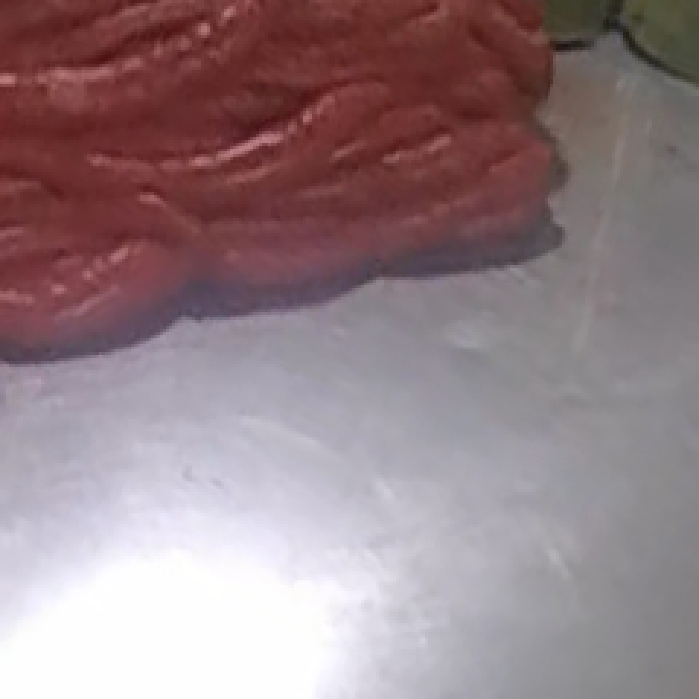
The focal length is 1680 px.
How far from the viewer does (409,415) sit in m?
0.800

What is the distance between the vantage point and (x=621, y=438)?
2.637 feet

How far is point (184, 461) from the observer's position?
78.3cm

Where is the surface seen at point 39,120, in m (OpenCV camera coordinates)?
(-0.161, -0.118, 0.873)

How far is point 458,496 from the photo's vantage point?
755 millimetres

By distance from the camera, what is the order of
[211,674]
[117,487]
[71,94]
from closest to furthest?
[211,674] → [117,487] → [71,94]

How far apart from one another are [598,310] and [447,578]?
226 millimetres

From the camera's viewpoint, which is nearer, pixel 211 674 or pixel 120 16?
pixel 211 674

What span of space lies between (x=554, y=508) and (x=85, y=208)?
0.957 ft

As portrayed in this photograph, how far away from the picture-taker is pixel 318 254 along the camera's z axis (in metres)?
0.888

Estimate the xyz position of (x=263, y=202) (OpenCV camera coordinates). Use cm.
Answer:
(-4.5, -7.6, 88.0)

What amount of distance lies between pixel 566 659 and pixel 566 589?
35 mm

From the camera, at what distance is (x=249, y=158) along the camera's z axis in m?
0.881

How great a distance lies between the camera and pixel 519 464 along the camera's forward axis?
770 mm

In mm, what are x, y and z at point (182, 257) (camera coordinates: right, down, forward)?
(-85, -46, 853)

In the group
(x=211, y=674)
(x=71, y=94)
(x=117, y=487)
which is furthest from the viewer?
(x=71, y=94)

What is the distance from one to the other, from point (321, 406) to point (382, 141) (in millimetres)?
201

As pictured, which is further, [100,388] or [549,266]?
[549,266]

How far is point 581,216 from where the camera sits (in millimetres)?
939

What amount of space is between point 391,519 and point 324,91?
0.256m

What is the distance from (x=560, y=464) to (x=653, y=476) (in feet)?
0.139

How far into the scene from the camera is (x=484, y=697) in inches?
26.74

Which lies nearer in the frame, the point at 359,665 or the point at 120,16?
the point at 359,665
